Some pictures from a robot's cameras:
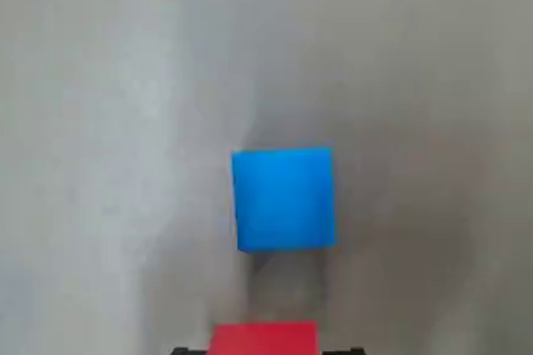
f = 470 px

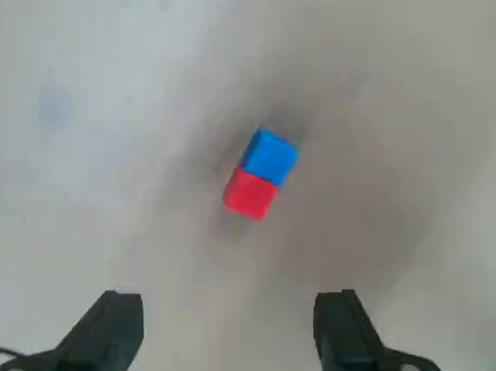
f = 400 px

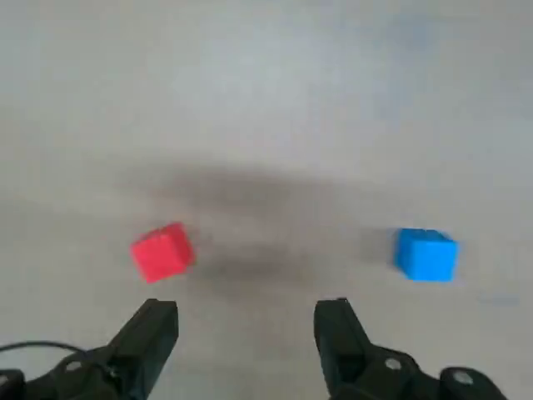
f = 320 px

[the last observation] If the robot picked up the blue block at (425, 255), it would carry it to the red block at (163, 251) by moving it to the left in the frame.
